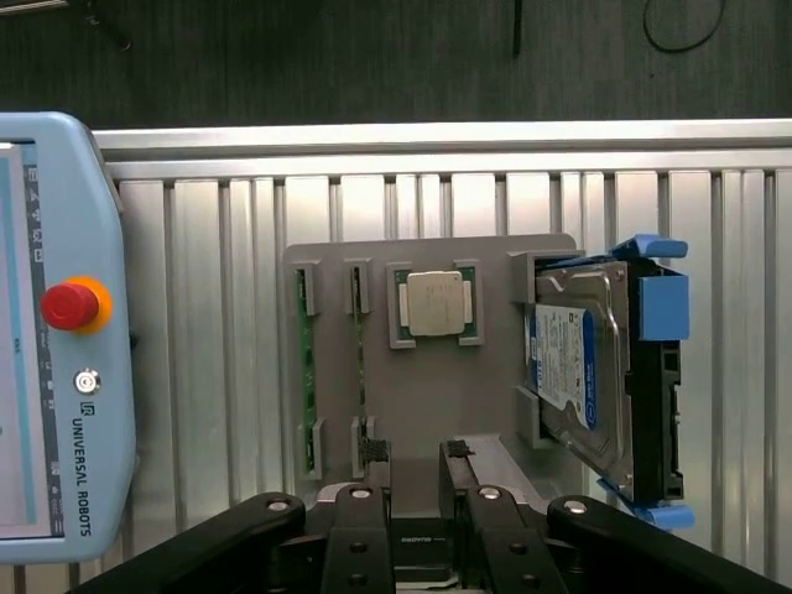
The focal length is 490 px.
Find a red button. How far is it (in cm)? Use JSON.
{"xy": [69, 303], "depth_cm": 29.1}
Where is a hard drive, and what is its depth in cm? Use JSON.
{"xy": [606, 324], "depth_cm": 21.5}
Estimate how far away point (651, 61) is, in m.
1.221
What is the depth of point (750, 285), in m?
0.358
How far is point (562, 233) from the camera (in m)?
0.350
